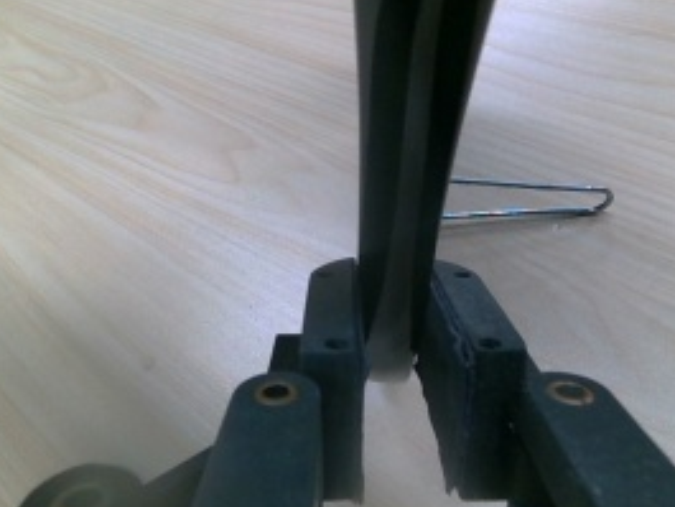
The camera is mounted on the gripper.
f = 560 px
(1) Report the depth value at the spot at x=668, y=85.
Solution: roughly 239 millimeters
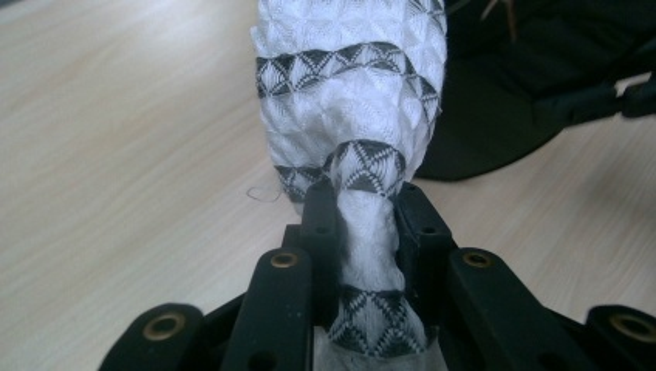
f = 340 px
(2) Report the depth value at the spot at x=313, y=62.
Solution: roughly 97 millimeters
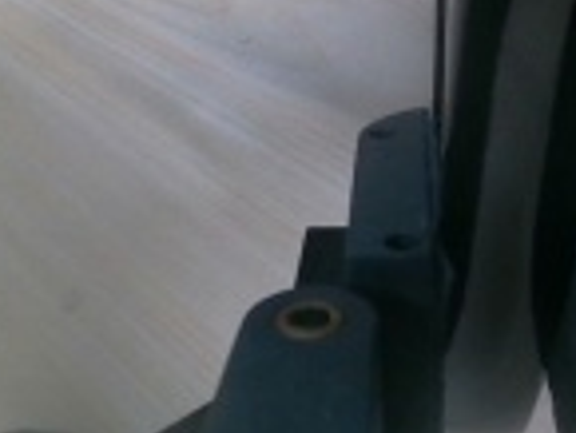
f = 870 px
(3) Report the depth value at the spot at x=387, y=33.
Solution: roughly 232 millimeters
